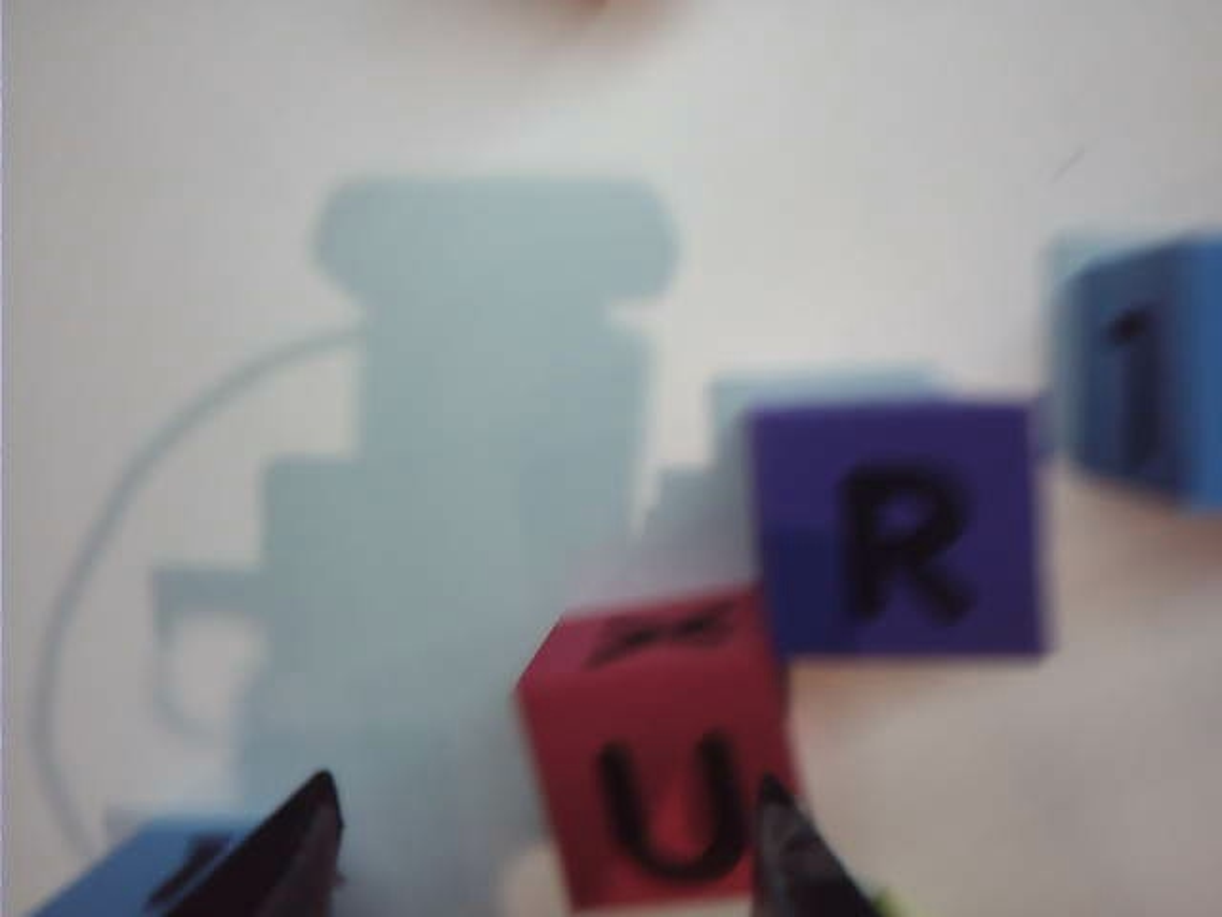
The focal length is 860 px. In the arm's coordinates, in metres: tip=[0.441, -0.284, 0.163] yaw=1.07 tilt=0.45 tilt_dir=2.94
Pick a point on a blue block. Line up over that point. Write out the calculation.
Blue block: at (1148, 306)
Spot straight below the gripper: (658, 576)
Offset right in the picture ≈ 0.094 m
Offset up in the picture ≈ 0.064 m
Picture right, in the arm's axes = (cos(yaw), sin(yaw)) = (cos(1.07), sin(1.07)) = (0.480, 0.877)
Picture up, in the arm's axes = (-sin(yaw), cos(yaw)) = (-0.877, 0.480)
Move = offset right × picture right + offset up × picture up = 0.094 × (0.480, 0.877) + 0.064 × (-0.877, 0.480) = (-0.011, 0.113) m
Goal = tip + move = (0.441, -0.284) + (-0.011, 0.113) = (0.430, -0.171) m
Distance to move = √((-0.011)² + 0.113²) = 0.114 m
Already lined up (within 0.02 m)? 0.114 ≥ 0.02, so no
